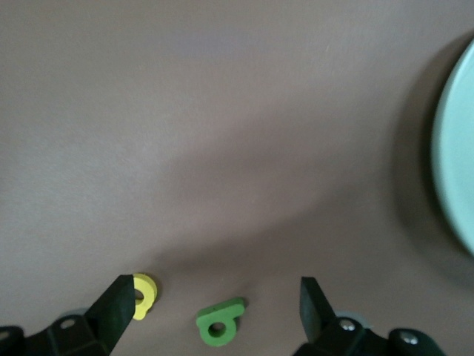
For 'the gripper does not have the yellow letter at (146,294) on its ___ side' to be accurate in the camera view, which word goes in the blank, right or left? right
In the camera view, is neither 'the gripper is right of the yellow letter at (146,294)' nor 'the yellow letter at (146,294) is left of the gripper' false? yes
